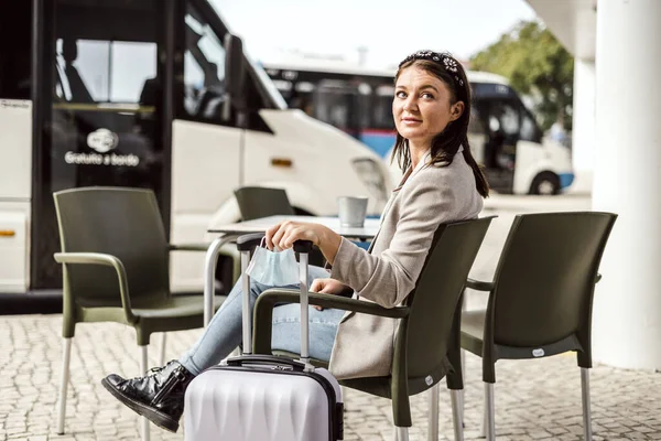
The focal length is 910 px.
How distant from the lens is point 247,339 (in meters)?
2.63

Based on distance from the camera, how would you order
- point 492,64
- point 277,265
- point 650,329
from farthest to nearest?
point 492,64, point 650,329, point 277,265

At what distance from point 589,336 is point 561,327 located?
18 centimetres

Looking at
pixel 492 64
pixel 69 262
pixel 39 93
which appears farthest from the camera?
pixel 492 64

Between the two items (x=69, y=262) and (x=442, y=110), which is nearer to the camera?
(x=442, y=110)

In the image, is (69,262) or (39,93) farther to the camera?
(39,93)

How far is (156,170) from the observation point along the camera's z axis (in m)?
6.92

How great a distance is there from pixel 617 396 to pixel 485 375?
190 centimetres

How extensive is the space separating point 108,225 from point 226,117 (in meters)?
2.97

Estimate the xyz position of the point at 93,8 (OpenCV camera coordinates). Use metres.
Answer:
(-1.78, -1.59, 6.78)

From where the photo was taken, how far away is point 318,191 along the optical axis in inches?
292

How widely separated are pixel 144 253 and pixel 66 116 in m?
2.77

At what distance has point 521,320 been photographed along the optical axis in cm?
331

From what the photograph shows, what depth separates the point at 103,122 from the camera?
684 centimetres

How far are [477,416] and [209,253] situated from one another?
1.63 metres

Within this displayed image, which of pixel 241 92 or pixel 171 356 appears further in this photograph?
pixel 241 92

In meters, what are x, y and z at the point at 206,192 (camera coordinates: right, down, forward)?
(-0.96, -0.22, 6.99)

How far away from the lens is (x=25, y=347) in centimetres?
579

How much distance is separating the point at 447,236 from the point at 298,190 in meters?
4.75

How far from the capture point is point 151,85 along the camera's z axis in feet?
22.8

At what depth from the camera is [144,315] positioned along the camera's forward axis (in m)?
3.75

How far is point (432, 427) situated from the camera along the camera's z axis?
3.46m

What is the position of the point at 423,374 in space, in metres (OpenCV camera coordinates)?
(0.29, 0.48, 2.81)
